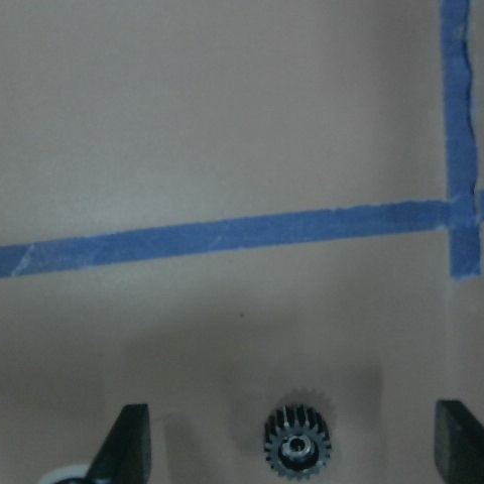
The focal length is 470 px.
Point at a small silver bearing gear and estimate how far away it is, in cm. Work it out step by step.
Location: (295, 434)
Endpoints: (264, 442), (329, 442)
Span in pixels = 329 − 264 = 65 px
Physical span ≈ 2.0 cm
Depth = focal length × physical span ÷ span in pixels = 470 × 2.0 ÷ 65 = 14.5 cm
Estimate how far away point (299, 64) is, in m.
0.129
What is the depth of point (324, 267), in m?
0.141
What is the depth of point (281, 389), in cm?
14.8
